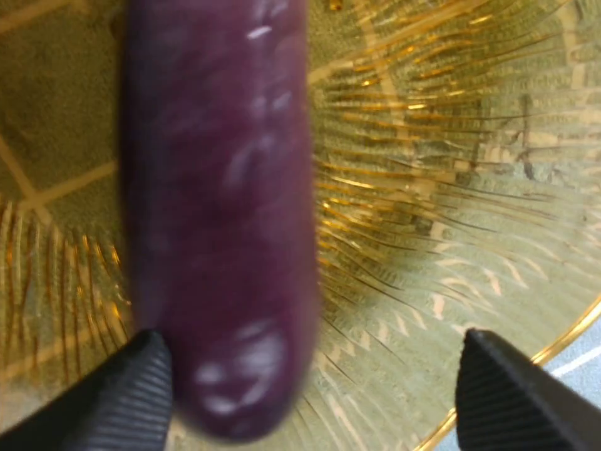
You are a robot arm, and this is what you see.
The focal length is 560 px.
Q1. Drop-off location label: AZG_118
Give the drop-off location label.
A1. AZG_118

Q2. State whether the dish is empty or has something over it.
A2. Something is over it.

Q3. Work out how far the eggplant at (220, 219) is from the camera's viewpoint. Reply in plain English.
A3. Somewhere near 118 mm.

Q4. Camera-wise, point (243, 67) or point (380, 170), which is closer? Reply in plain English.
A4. I'd say point (243, 67).

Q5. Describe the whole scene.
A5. A glossy dark purple eggplant, slightly out of focus, is seen over a see-through amber glass dish with radiating ridges. Two blurry dark gripper tips show at the bottom, and pale lines on the surface below are visible through the glass.

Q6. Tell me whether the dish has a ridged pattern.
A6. Yes, it does.

